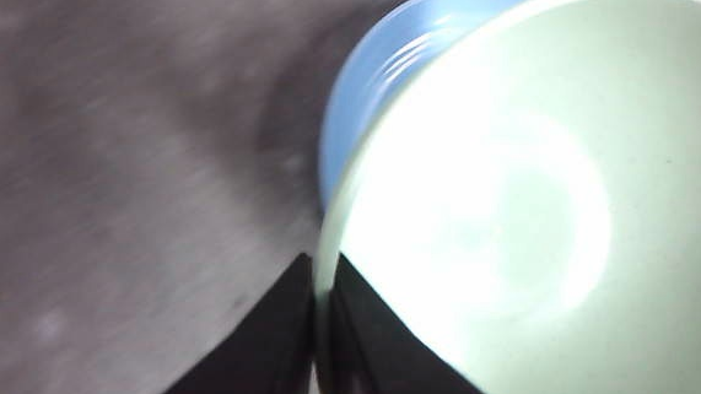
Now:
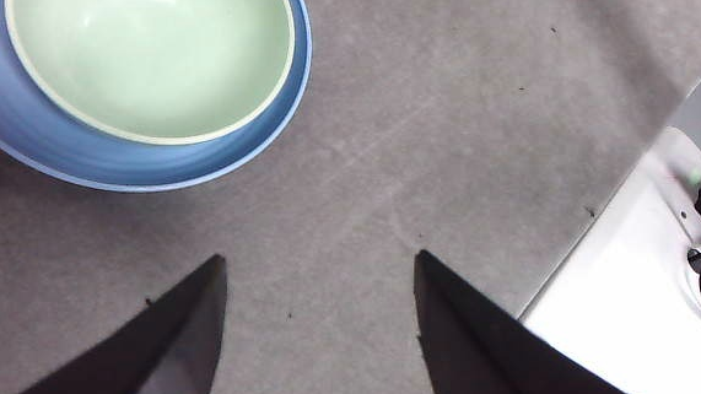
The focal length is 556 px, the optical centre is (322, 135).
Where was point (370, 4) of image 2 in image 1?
hidden
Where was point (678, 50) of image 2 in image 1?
out of view
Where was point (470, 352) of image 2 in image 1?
on the gripper
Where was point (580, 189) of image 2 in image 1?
out of view
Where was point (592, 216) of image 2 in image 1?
out of view
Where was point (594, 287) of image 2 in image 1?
out of view
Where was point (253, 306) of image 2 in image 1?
out of view
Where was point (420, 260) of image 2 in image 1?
on the gripper
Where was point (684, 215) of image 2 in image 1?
out of view
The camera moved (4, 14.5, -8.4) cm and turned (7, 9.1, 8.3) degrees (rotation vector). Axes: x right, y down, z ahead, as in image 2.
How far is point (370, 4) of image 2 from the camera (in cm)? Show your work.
Match in image 1: hidden, so can't triangulate
Depth by eye ≈ 41.4 cm
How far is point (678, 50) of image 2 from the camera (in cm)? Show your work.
Match in image 1: out of view, so can't triangulate
Depth by eye ≈ 55.0 cm
